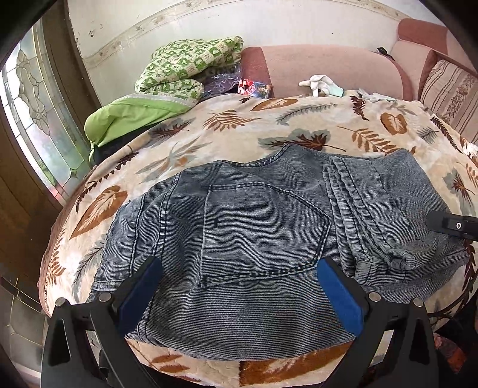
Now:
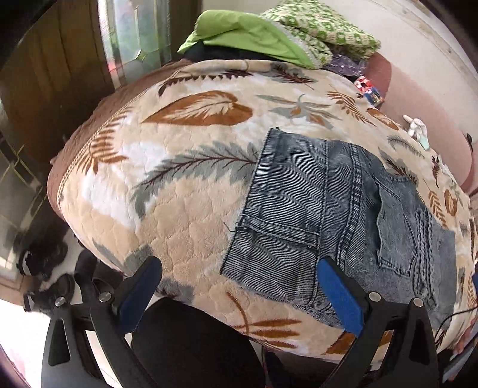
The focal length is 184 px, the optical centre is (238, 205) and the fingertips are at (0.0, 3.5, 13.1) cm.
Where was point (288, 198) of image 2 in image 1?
[111, 260]
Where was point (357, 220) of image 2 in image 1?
[161, 252]
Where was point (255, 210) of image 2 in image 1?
[98, 276]
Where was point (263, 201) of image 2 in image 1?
[102, 268]
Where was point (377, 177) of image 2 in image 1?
[217, 183]
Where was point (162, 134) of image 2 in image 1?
[78, 244]
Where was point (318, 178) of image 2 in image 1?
[130, 233]
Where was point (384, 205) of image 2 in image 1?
[216, 211]
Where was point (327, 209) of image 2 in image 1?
[137, 255]
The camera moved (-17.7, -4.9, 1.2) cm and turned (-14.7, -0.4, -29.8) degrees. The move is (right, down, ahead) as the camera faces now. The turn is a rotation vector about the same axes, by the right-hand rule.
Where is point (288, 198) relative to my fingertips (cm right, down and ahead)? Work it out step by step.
Same point in image 1: (111, 260)
Lens distortion: too large to triangulate
Depth ≈ 14.6 cm
Right of the camera = (x − centre x) × depth ÷ focal length = (288 − 238) × 14.6 ÷ 184 = 4.0 cm
Down from the camera = (y − centre y) × depth ÷ focal length = (198 − 205) × 14.6 ÷ 184 = -0.6 cm
Offset = (right, down, depth) − fingertips = (4.0, -0.6, 14.6) − (0.0, 3.5, 13.1) = (4.0, -4.1, 1.5) cm
Between the fingers? no
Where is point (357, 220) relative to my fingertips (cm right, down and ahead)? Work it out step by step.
Same point in image 1: (161, 252)
Lens distortion: too large to triangulate
Depth ≈ 14.5 cm
Right of the camera ≈ 11.1 cm
Down from the camera ≈ 1.3 cm
Offset = (right, down, depth) − fingertips = (11.1, 1.3, 14.5) − (0.0, 3.5, 13.1) = (11.1, -2.2, 1.4) cm
Between the fingers? no
